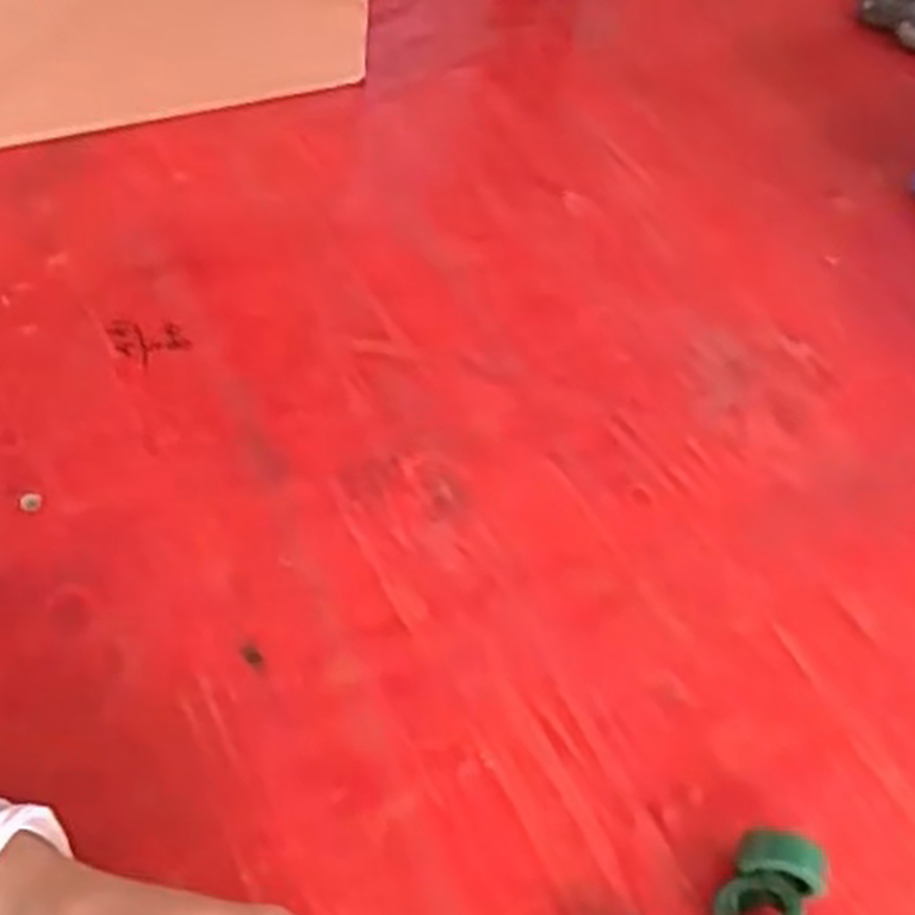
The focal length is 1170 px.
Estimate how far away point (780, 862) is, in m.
0.421
